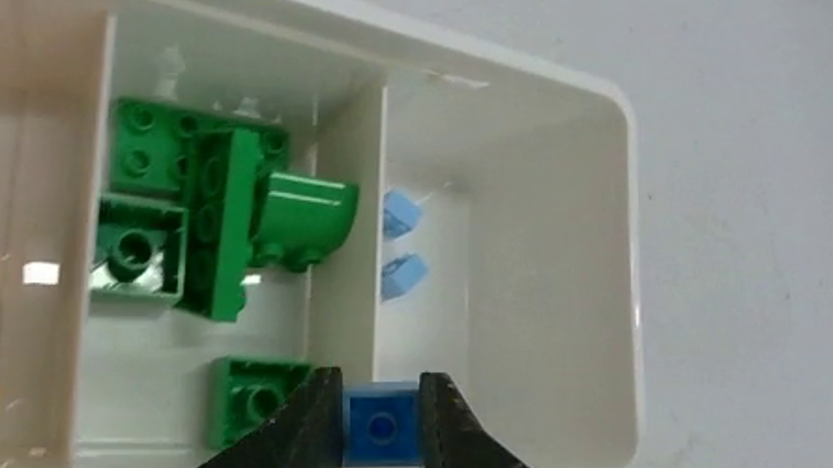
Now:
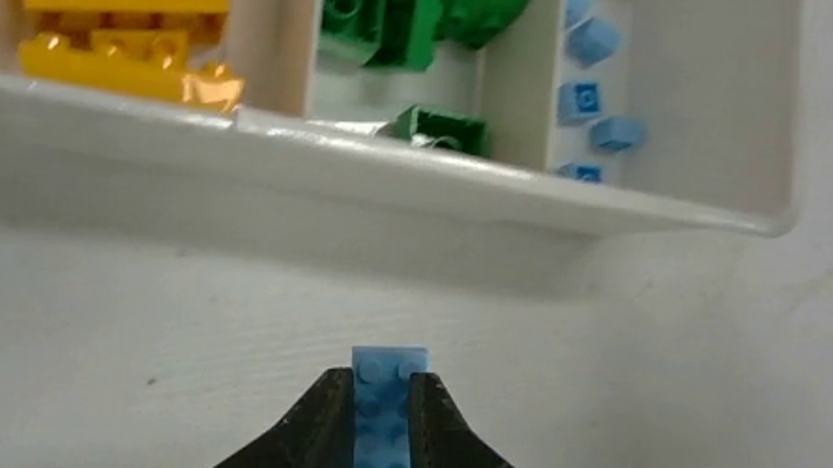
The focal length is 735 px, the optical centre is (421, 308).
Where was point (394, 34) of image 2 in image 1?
[199, 277]
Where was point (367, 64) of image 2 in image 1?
[175, 306]
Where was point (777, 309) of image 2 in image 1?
out of view
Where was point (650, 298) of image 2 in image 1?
out of view
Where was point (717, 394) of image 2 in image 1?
out of view
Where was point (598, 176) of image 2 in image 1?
hidden
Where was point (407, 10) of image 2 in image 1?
[211, 256]
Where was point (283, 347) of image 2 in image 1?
out of view
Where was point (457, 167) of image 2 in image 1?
out of view
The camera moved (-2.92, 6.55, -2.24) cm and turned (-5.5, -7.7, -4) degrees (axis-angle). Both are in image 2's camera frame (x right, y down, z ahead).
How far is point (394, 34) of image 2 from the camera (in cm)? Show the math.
Same point in image 1: (199, 277)
Lens distortion: small
With the camera's turn undone = (199, 277) rotated by (5.5, 7.7, 4) degrees = (307, 196)
Disparity in y = 196 − 34 = 162 px
Pixels from centre = 196 − 308 = -112 px
Depth = (focal length × move down − pixels from centre × move ahead) ÷ disparity = (735 × 6.55 − (-112) × (-2.24)) ÷ 162 = (4814.25 − 250.88) ÷ 162 = 4563.37 ÷ 162 = 28.2 cm
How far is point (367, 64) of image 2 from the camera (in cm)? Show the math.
Same point in image 1: (175, 306)
Lens distortion: small
With the camera's turn undone = (175, 306) rotated by (5.5, 7.7, 4) degrees = (283, 223)
Disparity in y = 223 − 64 = 159 px
Pixels from centre = 223 − 308 = -85 px
Depth = (focal length × move down − pixels from centre × move ahead) ÷ disparity = (735 × 6.55 − (-85) × (-2.24)) ÷ 159 = (4814.25 − 190.4) ÷ 159 = 4623.85 ÷ 159 = 29.1 cm
